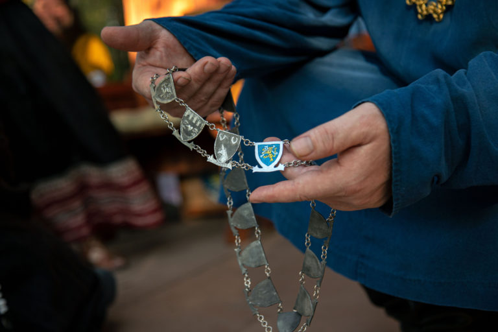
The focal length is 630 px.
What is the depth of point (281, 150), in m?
0.700
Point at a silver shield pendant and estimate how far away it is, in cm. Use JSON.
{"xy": [225, 148], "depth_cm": 74.7}
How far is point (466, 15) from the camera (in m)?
0.723
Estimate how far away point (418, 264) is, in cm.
74.4
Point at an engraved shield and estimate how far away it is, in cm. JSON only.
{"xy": [190, 125], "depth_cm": 76.3}
